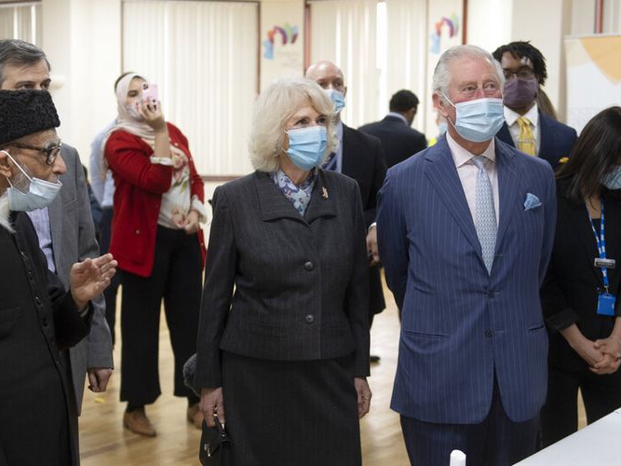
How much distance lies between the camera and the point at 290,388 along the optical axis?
2.44 m

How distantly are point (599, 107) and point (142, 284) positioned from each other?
13.4ft

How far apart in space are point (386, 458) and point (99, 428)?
4.86 feet

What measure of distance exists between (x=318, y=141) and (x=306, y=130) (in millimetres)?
45

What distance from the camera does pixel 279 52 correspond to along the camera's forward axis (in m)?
10.0

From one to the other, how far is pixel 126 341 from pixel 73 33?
613 centimetres

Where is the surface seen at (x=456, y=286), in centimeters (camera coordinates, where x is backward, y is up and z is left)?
(-234, -14, -38)

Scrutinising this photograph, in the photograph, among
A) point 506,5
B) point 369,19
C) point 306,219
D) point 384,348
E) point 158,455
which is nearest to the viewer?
point 306,219

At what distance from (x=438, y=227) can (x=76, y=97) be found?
807cm

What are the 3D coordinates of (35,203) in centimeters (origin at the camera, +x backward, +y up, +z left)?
(-210, 7, 64)

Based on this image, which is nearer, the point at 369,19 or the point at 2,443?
the point at 2,443

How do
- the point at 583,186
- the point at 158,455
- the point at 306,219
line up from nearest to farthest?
the point at 306,219
the point at 583,186
the point at 158,455

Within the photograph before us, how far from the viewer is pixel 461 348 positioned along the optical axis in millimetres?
2334

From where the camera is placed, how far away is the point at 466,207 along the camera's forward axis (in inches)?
93.1

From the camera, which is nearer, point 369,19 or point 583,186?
point 583,186

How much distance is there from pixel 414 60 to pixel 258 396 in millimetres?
7475

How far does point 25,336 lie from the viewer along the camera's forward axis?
6.69ft

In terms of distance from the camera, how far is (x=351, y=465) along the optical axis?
248 cm

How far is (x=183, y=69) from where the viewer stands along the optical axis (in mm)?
10126

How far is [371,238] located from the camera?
10.4 ft

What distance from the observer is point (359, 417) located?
2550 mm

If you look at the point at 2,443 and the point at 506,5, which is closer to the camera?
the point at 2,443

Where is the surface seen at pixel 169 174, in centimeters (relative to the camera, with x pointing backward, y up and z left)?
(-415, 27, 65)
